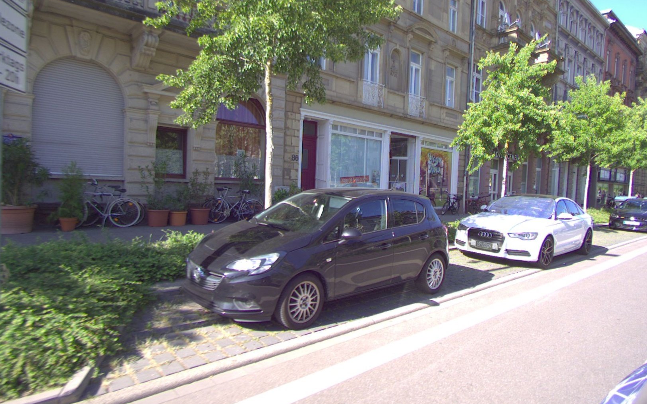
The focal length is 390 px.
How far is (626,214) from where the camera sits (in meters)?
17.4

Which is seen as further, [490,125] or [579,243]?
[490,125]

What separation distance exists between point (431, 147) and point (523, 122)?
22.5 feet

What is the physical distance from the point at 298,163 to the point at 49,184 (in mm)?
7347

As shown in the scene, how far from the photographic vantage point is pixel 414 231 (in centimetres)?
542

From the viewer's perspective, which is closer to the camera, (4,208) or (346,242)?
(346,242)

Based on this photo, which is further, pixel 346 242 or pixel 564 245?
pixel 564 245

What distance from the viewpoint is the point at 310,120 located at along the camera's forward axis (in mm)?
14915

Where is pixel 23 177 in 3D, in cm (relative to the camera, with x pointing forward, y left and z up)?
(842, 662, 52)

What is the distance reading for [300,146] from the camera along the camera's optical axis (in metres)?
13.8

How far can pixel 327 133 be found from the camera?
48.3 ft

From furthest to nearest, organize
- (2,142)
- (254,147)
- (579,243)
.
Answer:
(254,147), (579,243), (2,142)

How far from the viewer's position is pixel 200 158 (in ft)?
37.0

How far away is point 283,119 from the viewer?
13.1 meters

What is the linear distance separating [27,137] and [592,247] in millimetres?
14501

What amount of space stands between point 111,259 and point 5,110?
578 centimetres

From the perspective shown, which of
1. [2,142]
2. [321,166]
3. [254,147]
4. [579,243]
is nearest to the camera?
[2,142]

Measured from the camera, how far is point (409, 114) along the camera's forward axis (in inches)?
687

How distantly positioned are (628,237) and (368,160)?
31.3ft

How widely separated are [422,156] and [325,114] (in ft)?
20.9

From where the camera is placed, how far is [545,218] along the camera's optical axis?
337 inches

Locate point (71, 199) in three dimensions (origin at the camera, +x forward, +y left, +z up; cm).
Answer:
(849, 557, 7)

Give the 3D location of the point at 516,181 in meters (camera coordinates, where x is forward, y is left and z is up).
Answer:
(25.98, -12.45, 1.27)
